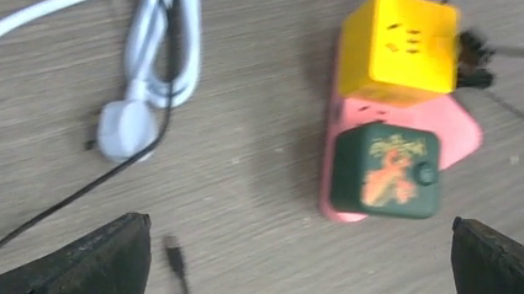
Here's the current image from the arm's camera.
1. Does the width of the green cube at (386, 155) fall short of 30 mm?
A. No B. Yes
A
2. For the yellow cube adapter at (397, 70) to reach the location of the green cube at (386, 155), what distances along the camera's left/right, up/down and forward/back are needed?
A. 8 mm left / 53 mm down / 6 mm back B. 8 mm left / 53 mm up / 6 mm back
A
